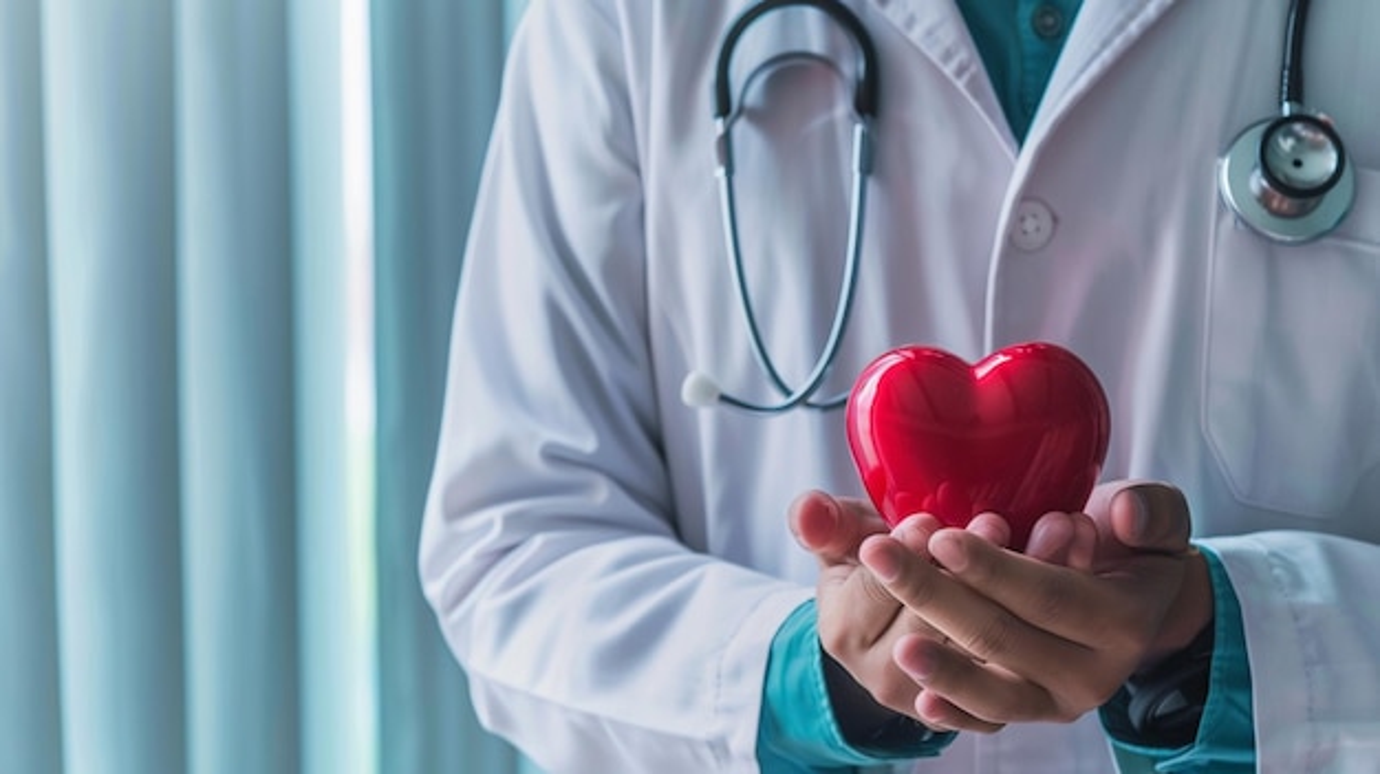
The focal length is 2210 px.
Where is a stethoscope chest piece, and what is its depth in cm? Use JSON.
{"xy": [1288, 177], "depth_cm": 79.1}
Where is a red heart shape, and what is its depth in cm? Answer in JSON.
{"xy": [979, 435], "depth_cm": 69.5}
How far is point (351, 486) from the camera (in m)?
0.977
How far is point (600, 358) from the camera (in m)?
0.889
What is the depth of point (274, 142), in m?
0.933
